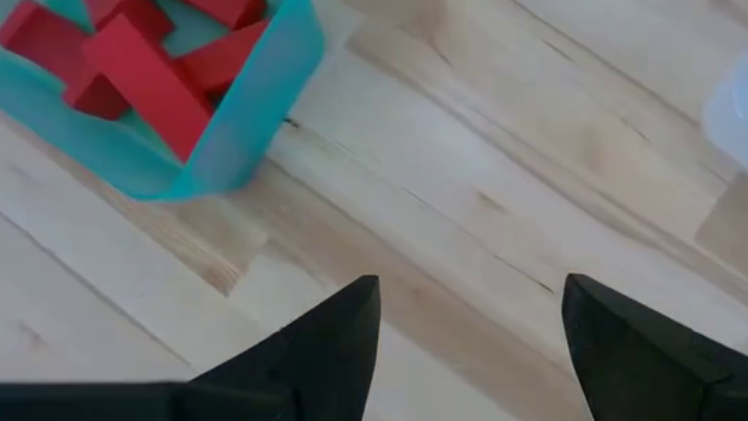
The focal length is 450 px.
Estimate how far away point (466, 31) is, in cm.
24.7
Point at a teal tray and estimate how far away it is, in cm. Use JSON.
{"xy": [117, 147], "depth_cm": 24.4}
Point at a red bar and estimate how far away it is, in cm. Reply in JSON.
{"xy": [124, 53], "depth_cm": 22.5}
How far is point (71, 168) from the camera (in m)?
0.265
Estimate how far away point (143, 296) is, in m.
0.258
